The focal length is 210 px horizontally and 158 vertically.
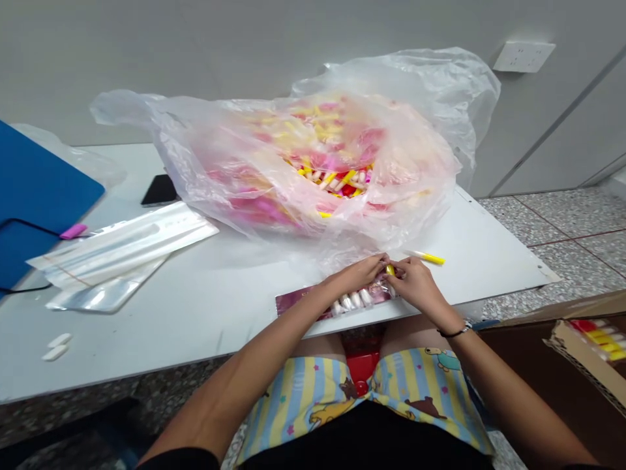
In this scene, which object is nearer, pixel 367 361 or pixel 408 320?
pixel 408 320

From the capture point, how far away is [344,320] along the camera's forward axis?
331mm

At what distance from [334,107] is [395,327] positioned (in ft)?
2.43

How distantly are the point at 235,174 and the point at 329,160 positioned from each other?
216 mm

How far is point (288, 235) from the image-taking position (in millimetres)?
417

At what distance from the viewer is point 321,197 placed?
1.277ft

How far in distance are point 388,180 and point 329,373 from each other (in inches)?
18.28

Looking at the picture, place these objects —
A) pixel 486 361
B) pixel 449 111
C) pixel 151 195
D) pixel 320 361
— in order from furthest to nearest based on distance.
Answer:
pixel 151 195, pixel 449 111, pixel 320 361, pixel 486 361

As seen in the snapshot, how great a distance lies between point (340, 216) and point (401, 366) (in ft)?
1.23

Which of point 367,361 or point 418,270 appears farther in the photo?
point 367,361

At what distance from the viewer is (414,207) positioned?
1.167ft

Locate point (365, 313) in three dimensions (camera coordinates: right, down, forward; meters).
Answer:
(0.087, 0.175, 0.334)

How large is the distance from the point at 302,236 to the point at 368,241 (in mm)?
141

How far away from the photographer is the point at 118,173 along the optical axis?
0.72 metres

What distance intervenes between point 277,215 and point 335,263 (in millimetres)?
167

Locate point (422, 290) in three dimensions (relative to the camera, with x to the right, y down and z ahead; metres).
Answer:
(0.156, 0.107, 0.269)

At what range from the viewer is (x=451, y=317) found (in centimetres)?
23.8

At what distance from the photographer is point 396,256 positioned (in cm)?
39.8

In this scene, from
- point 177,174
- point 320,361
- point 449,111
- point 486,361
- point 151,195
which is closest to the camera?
point 486,361

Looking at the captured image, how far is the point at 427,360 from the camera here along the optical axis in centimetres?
33.2

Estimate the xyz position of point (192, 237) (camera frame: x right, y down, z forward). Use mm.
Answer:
(-239, 7, 488)

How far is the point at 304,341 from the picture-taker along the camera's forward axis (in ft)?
1.33
